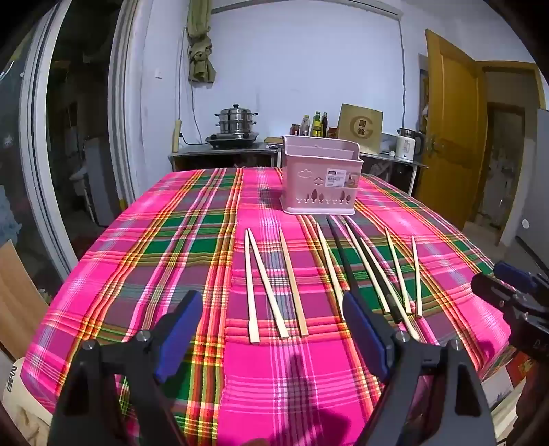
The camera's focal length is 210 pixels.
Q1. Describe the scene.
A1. A room has a large table covered in a bright plaid cloth, with several thin sticks laid out in front of a pink basket. Behind it, a counter along a white wall holds a metal pot, bottles and other items. Dark gripper parts show at the bottom and right edges.

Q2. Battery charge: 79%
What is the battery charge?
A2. 79%

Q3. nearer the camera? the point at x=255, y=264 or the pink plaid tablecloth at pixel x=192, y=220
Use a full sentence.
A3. Weighing the point at x=255, y=264 against the pink plaid tablecloth at pixel x=192, y=220 for camera distance, the nearer is the point at x=255, y=264.

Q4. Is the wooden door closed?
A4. No, the wooden door is standing open.

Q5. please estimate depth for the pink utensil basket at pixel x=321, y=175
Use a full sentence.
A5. From where the picture was taken, the pink utensil basket at pixel x=321, y=175 is about 35.8 cm away.

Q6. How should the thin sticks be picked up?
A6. One at a time, gripping gently near the middle.

